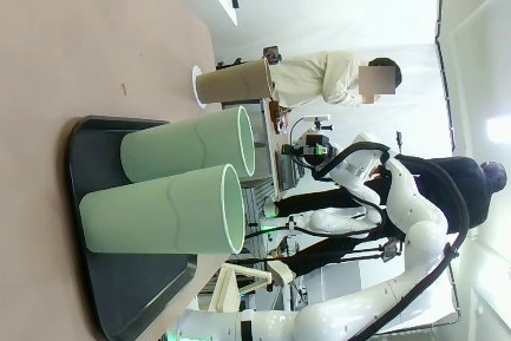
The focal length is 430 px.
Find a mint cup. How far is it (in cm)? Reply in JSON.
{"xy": [185, 214], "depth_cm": 36.9}
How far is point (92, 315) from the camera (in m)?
0.43
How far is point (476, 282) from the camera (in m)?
3.60
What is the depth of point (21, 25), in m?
0.34
